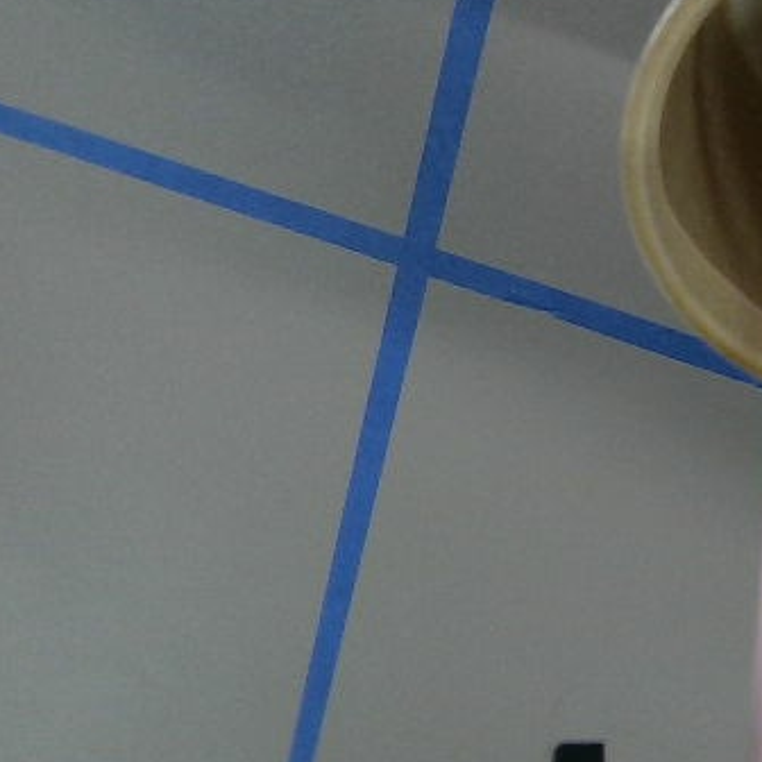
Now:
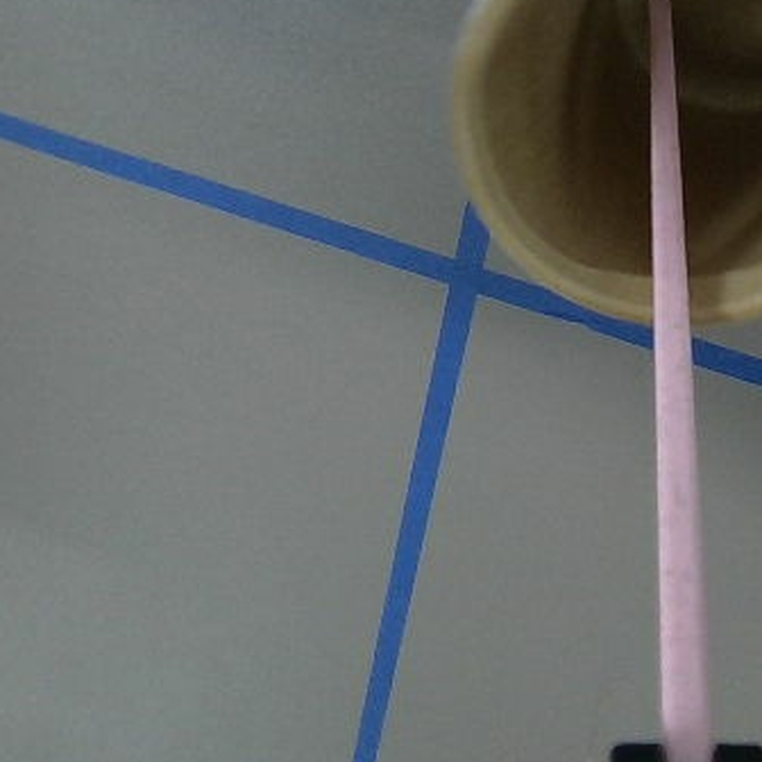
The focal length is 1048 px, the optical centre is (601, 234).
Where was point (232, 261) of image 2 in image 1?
[147, 235]
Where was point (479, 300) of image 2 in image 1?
[430, 283]
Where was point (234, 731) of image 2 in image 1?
[156, 737]
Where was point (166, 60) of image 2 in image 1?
[67, 2]
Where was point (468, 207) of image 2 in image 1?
[421, 182]
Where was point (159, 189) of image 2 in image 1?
[62, 151]
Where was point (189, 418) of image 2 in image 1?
[100, 407]
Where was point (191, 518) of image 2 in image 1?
[105, 514]
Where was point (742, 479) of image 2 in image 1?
[718, 480]
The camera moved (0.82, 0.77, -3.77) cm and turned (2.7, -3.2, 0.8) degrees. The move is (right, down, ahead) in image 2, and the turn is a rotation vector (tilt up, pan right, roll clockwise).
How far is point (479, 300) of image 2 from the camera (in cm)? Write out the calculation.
In image 1: (430, 283)
Lens distortion: small
Corrected for the turn = (430, 283) rotated by (-2.7, 3.2, -0.8) degrees = (490, 334)
Parallax in y = 334 − 300 = 34 px
Pixels from centre = 334 − 234 = 100 px
Depth = (focal length × move down − pixels from centre × move ahead) / parallax = (1048 × 0.77 − 100 × (-3.77)) / 34 = (806.96 − (-377)) / 34 = 1183.96 / 34 = 34.8 cm
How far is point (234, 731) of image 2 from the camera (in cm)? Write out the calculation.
In image 1: (156, 737)
Lens distortion: small
Corrected for the turn = (156, 737) rotated by (-2.7, 3.2, -0.8) degrees = (221, 793)
Parallax in y = 793 − 731 = 62 px
Pixels from centre = 793 − 234 = 559 px
Depth = (focal length × move down − pixels from centre × move ahead) / parallax = (1048 × 0.77 − 559 × (-3.77)) / 62 = (806.96 − (-2107.43)) / 62 = 2914.39 / 62 = 47.0 cm
